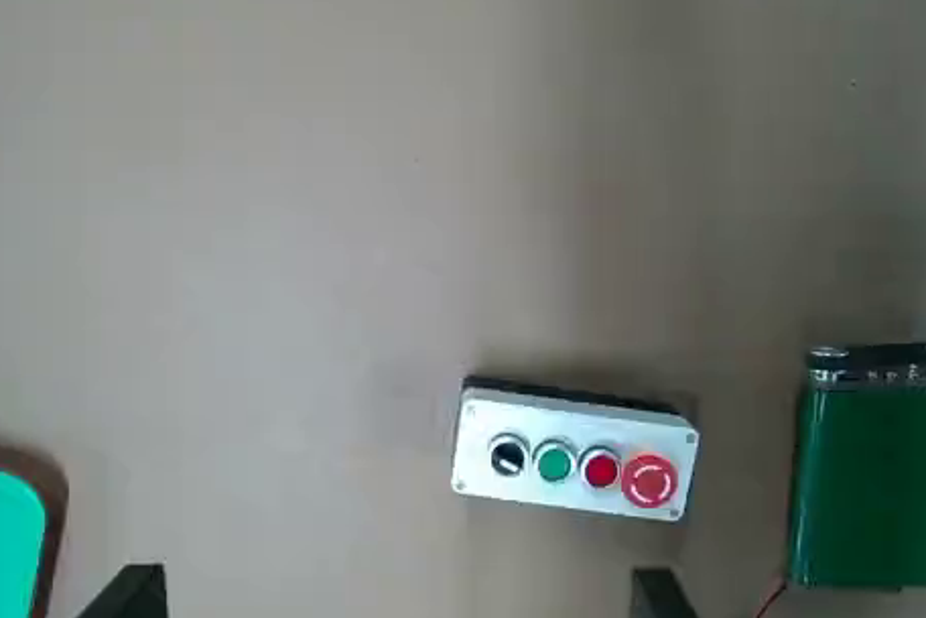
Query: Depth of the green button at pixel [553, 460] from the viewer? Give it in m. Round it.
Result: Somewhere near 0.55 m.
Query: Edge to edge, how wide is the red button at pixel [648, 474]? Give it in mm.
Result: 38 mm, roughly.
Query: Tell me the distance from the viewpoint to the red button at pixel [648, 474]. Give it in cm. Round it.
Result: 55 cm or so.
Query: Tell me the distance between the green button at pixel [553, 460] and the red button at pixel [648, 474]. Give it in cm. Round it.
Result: The distance is about 7 cm.
